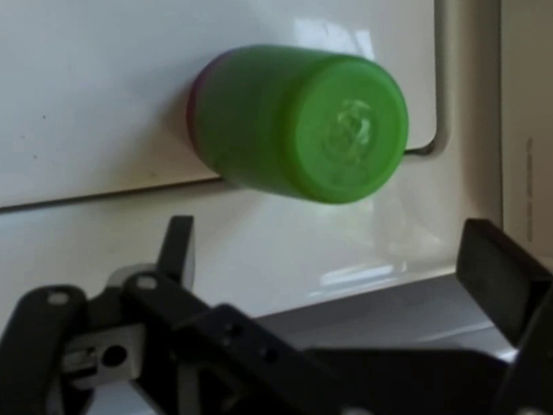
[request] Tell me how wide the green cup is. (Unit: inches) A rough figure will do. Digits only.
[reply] 2
